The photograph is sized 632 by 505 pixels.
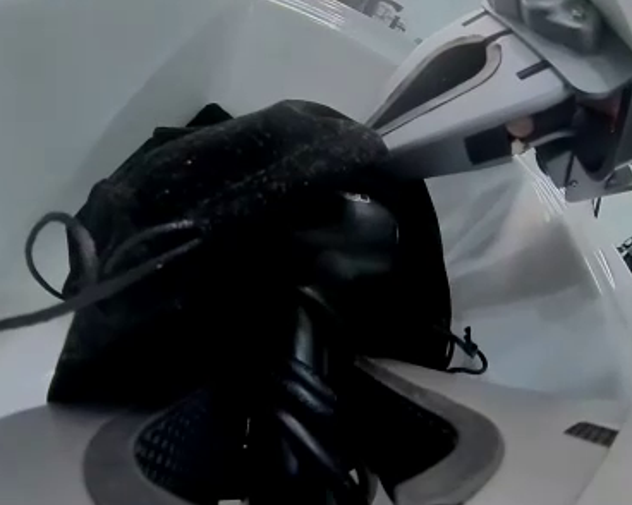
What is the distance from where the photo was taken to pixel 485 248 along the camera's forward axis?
18.7cm

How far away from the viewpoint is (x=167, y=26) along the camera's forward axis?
115 millimetres

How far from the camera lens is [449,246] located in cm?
21.0

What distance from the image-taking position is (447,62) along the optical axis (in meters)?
0.11

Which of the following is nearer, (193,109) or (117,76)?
(117,76)

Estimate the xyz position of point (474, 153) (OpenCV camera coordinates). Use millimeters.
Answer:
(71, -42, 101)

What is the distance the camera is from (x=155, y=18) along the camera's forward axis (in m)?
0.10

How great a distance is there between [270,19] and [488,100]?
18.9 centimetres

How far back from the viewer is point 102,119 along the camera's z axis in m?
0.11

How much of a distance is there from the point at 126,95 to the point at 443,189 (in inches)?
9.80

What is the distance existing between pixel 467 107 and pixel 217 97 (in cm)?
20.7

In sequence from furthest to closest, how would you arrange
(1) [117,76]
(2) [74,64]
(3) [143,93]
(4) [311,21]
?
(4) [311,21]
(3) [143,93]
(1) [117,76]
(2) [74,64]

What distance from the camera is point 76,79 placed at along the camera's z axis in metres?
0.08

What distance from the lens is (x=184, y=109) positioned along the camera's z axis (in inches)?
6.95

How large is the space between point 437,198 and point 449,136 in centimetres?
12.6

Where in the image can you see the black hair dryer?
[318, 359]

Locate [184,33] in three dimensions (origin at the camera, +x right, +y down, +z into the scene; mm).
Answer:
(-89, -154, 131)

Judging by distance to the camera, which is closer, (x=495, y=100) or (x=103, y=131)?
(x=495, y=100)
